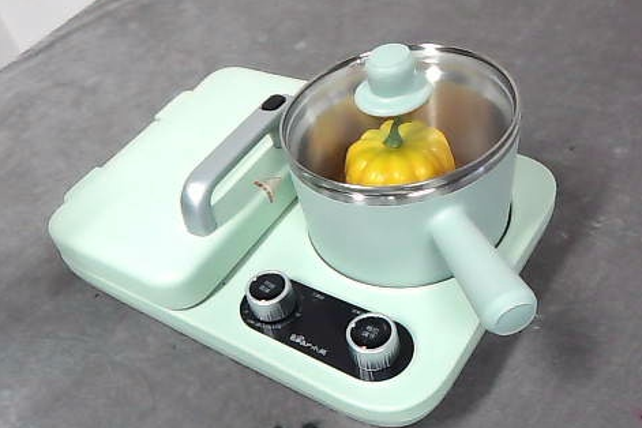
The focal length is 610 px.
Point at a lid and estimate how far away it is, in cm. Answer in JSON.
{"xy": [451, 89], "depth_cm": 43.9}
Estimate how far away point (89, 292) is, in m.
0.579
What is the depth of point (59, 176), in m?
0.710
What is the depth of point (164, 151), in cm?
54.1
